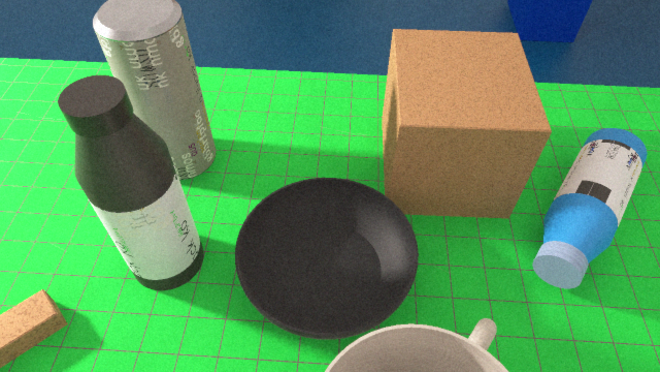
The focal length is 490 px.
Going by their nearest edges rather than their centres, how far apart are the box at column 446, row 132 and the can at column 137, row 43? Approx. 0.137 metres.
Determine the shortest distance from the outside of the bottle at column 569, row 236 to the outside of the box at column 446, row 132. Approx. 0.021 metres.
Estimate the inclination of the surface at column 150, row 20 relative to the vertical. Approx. 90°.
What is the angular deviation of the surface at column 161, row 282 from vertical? Approx. 1°.
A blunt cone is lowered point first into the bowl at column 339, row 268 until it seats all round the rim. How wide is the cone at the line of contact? Approx. 0.113 metres.
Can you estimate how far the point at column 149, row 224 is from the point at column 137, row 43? Approx. 0.106 metres.
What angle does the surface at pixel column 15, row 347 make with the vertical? Approx. 1°.
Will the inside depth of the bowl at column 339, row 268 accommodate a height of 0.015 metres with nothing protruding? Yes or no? Yes.
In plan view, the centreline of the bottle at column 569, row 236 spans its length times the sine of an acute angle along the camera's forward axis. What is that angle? Approx. 54°.
